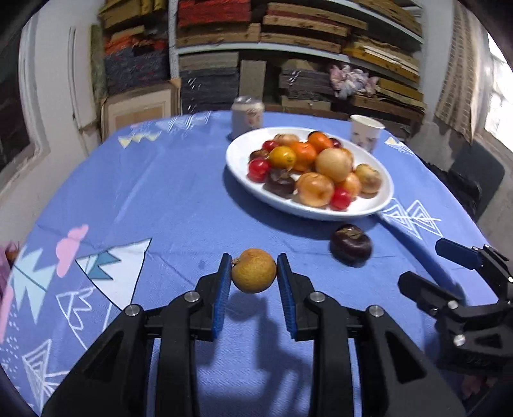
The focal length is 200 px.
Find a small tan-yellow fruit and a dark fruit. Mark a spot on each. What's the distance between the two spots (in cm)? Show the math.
Small tan-yellow fruit: pixel (253, 271), depth ~ 10.9 cm
Dark fruit: pixel (349, 245), depth ~ 17.4 cm
Difference in the image plane ~ 9.4 cm
Depth difference = 17.4 - 10.9 = 6.5 cm
Total distance = sqrt(difference in the image plane**2 + depth difference**2) = sqrt(9.4**2 + 6.5**2) = 11.4 cm
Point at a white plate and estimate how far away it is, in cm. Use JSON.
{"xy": [248, 142], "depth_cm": 32.1}
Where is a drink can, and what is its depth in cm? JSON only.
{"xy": [248, 109], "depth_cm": 33.1}
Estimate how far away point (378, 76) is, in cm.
94.9
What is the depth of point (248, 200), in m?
0.248
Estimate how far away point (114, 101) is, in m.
0.968
